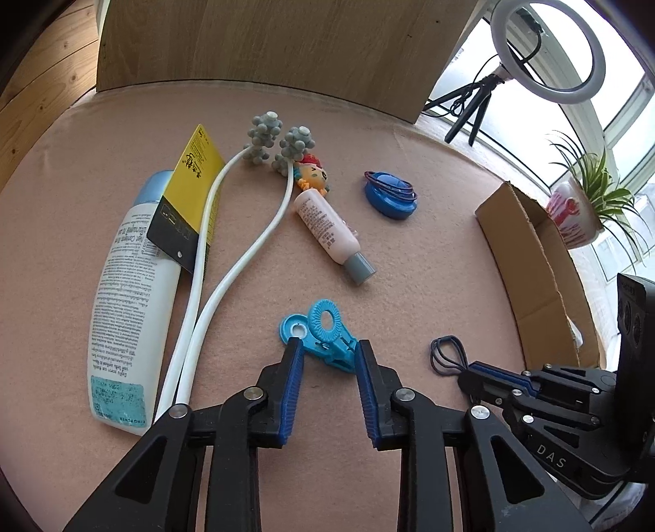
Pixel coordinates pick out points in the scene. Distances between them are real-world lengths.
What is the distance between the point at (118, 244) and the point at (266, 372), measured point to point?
9.9 centimeters
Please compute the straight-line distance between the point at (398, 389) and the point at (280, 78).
39.0 centimeters
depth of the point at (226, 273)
13.7 centimeters
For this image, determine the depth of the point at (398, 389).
8.3 centimeters
